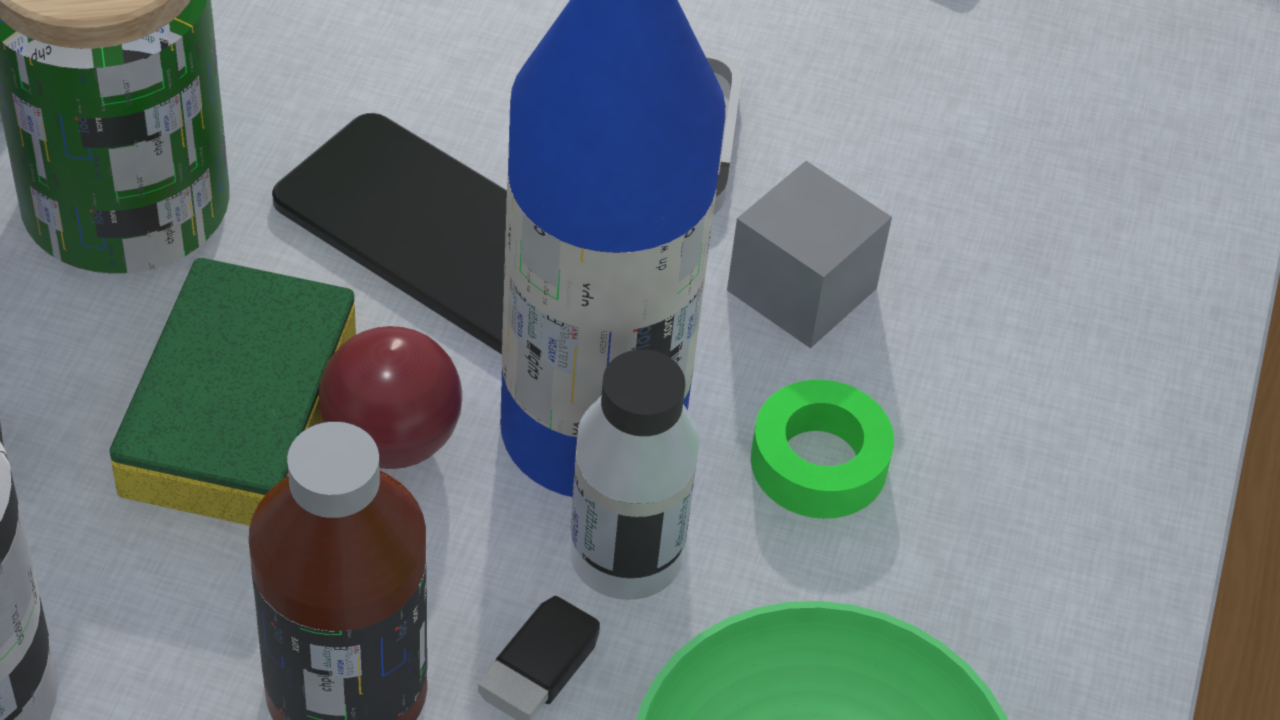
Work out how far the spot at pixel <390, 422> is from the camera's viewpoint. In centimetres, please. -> approximately 94.4 cm
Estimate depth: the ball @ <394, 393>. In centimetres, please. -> approximately 94.3 cm
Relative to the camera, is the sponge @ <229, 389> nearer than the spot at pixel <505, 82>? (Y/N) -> Y
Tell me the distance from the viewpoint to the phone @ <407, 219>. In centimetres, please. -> approximately 105.8 cm
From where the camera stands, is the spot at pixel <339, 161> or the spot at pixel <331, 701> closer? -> the spot at pixel <331, 701>
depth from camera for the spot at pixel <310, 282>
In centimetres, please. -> approximately 100.3 cm
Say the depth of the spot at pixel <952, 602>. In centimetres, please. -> approximately 96.1 cm
